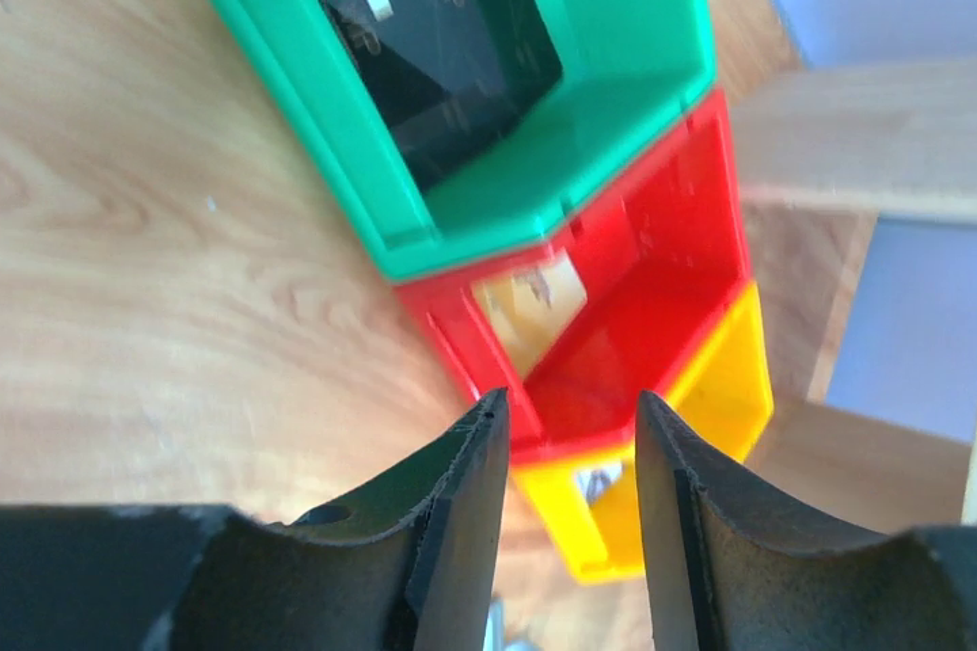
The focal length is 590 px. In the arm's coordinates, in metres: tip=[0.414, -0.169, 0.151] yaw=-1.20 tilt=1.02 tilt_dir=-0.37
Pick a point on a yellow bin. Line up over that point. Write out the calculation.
Yellow bin: pixel (719, 396)
Going straight down, the gripper lands at: (318, 322)
Error right in the image: about 0.277 m
Error up in the image: about -0.088 m
Image right, in the arm's axes = (cos(yaw), sin(yaw)) = (cos(-1.20), sin(-1.20)) = (0.362, -0.932)
Image up, in the arm's axes = (-sin(yaw), cos(yaw)) = (0.932, 0.362)
Move = error right * image right + error up * image up = 0.277 * (0.362, -0.932) + (-0.088) * (0.932, 0.362) = (0.018, -0.290) m
Target = tip + move = (0.414, -0.169) + (0.018, -0.290) = (0.432, -0.459) m
Distance to move = sqrt(0.018^2 + (-0.290)^2) = 0.291 m
Lined up before the move (within 0.02 m)? 0.291 >= 0.02, so no
